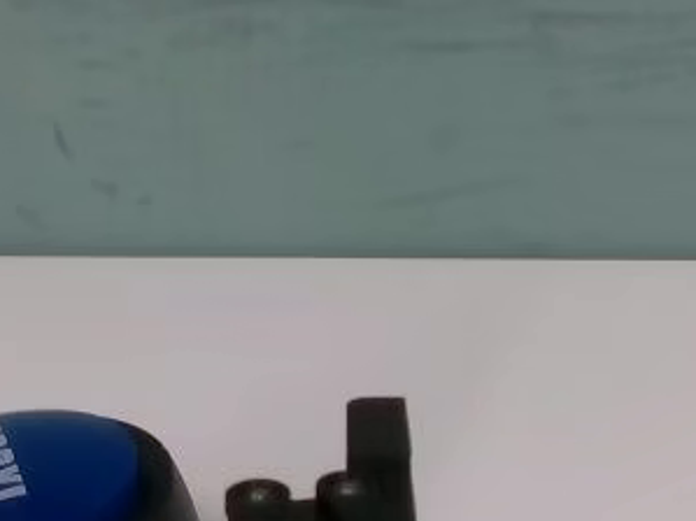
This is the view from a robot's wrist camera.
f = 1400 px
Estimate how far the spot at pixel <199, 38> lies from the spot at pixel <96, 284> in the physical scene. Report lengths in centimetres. Approximately 9.9 centimetres
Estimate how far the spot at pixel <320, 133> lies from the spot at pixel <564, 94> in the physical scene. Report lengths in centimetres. Approximately 8.9 centimetres
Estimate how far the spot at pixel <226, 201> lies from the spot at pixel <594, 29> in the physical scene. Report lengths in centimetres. Approximately 15.1 centimetres
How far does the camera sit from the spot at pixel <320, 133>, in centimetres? Approximately 50.9 centimetres
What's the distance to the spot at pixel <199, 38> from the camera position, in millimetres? Approximately 507 millimetres
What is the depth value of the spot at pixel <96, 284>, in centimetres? Approximately 52.1 centimetres
